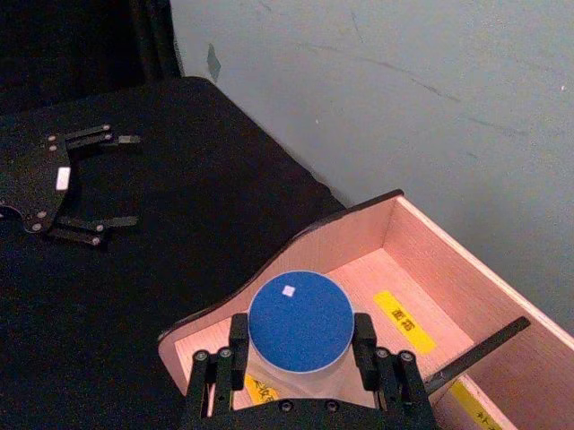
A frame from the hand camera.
Range to point (18, 19)?
Options: 99.6 cm | 65.3 cm
-> 65.3 cm
Order point (202, 150) and point (160, 70) by distance to the camera: which is closest?
Options: point (202, 150) | point (160, 70)
-> point (202, 150)
What distance separates point (268, 50) from the camera?
Options: 178.7 cm | 92.6 cm | 48.0 cm
-> 48.0 cm
Point (404, 318) or point (509, 356): which one is farther away from the camera?
Options: point (509, 356) | point (404, 318)
-> point (404, 318)
